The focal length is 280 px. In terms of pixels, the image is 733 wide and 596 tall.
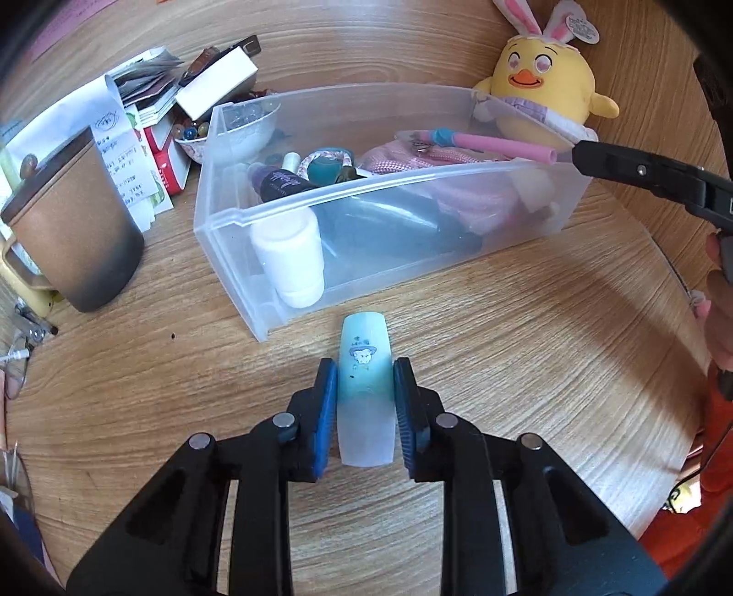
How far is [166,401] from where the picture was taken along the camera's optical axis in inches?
4.44

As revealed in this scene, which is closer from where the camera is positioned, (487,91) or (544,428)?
(544,428)

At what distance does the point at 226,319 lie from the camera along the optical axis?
144 mm

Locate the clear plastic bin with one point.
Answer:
(412,183)

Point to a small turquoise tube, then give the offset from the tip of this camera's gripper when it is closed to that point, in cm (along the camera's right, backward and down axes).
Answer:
(364, 339), offset (-0.1, 0.7, -1.6)

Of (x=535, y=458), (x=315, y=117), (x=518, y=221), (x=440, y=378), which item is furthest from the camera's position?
(x=315, y=117)

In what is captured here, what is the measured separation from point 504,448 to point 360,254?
0.310ft

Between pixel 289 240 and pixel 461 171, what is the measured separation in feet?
0.24

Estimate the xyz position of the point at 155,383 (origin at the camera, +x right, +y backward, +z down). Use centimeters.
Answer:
(-11.6, -11.8, 4.8)

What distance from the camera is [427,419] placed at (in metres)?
0.08

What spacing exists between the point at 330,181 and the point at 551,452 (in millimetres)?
214

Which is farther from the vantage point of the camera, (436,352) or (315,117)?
(315,117)

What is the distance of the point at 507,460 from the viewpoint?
0.208 feet

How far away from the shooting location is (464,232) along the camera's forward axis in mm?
142

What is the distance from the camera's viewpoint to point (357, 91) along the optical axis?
18.9cm

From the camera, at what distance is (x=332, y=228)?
10.1 centimetres

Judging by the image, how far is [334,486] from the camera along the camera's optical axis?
3.91 inches

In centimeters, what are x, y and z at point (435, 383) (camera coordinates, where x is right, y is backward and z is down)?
(3.3, -12.8, 4.2)

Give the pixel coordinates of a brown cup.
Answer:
[73,220]

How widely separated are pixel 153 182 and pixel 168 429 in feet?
0.65
